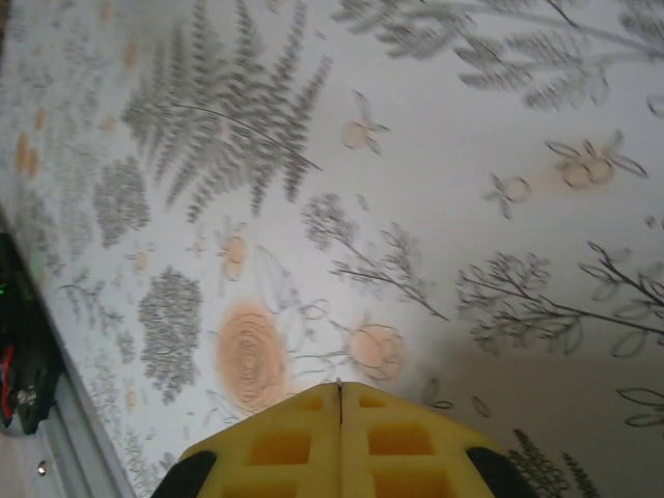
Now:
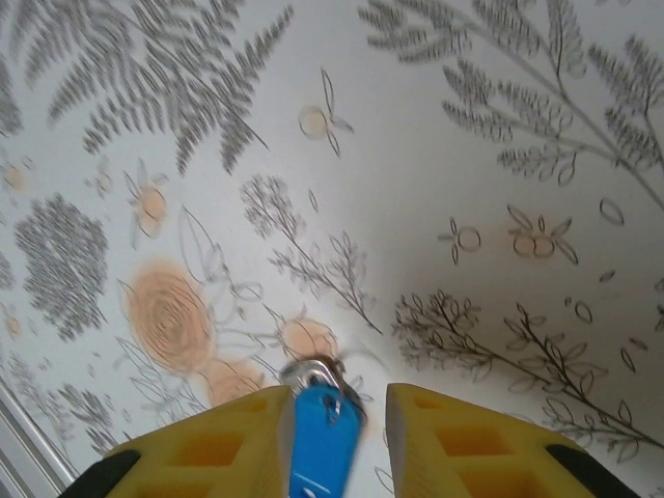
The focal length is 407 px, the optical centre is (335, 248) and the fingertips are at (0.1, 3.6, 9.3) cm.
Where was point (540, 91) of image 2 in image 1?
[545, 31]
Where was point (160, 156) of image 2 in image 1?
[240, 207]
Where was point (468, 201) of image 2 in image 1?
[505, 153]
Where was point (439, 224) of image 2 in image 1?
[481, 184]
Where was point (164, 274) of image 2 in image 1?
[245, 313]
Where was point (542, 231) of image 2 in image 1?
[592, 155]
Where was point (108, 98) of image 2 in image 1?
[204, 175]
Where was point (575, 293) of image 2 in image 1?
[655, 209]
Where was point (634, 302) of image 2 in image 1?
out of view
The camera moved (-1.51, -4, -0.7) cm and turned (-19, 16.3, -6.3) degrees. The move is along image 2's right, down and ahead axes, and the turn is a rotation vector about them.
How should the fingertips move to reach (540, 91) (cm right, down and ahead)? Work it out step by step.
Match in image 1: (545, 31)
Lens distortion: small
With the camera's turn undone = (545, 31) rotated by (19, -16.3, 6.3) degrees = (479, -119)
Shift in y = -119 − 91 = -210 px
Pixels from centre = -119 − 248 = -367 px
Depth = (focal length × move down − pixels from centre × move ahead) ÷ shift = (407 × (-4) − (-367) × (-0.7)) ÷ (-210) = (-1628 − 256.9) ÷ (-210) = -1884.9 ÷ (-210) = 9.0 cm
Right of the camera = (x − centre x) × depth ÷ focal length = (540 − 335) × 9.0 ÷ 407 = 4.5 cm
Down from the camera = (y − centre y) × depth ÷ focal length = (91 − 248) × 9.0 ÷ 407 = -3.5 cm
From the fingertips = (right, down, depth) − fingertips = (4.5, -3.5, 9.0) − (0.1, 3.6, 9.3) = (4.4, -7.1, -0.3) cm
Between the fingers? no
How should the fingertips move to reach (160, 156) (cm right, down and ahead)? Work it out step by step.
Match in image 1: (240, 207)
Lens distortion: small
With the camera's turn undone = (240, 207) rotated by (19, -16.3, 6.3) degrees = (101, 24)
Shift in y = 24 − 156 = -132 px
Pixels from centre = 24 − 248 = -224 px
Depth = (focal length × move down − pixels from centre × move ahead) ÷ shift = (407 × (-4) − (-224) × (-0.7)) ÷ (-132) = (-1628 − 156.8) ÷ (-132) = -1784.8 ÷ (-132) = 13.5 cm
Right of the camera = (x − centre x) × depth ÷ focal length = (160 − 335) × 13.5 ÷ 407 = -5.8 cm
Down from the camera = (y − centre y) × depth ÷ focal length = (156 − 248) × 13.5 ÷ 407 = -3.1 cm
From the fingertips = (right, down, depth) − fingertips = (-5.8, -3.1, 13.5) − (0.1, 3.6, 9.3) = (-5.9, -6.7, 4.2) cm
Between the fingers? no
